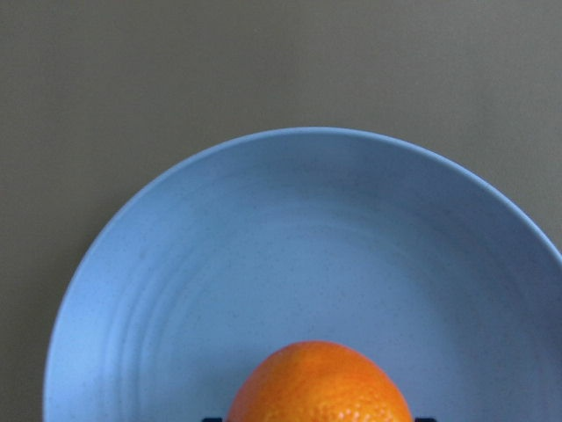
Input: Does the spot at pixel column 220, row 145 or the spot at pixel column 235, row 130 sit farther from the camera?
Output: the spot at pixel column 235, row 130
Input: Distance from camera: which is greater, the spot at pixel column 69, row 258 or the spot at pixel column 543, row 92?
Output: the spot at pixel column 69, row 258
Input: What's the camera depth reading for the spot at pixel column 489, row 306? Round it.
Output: 17 centimeters
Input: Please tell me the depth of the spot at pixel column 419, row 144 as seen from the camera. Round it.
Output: 19 centimeters
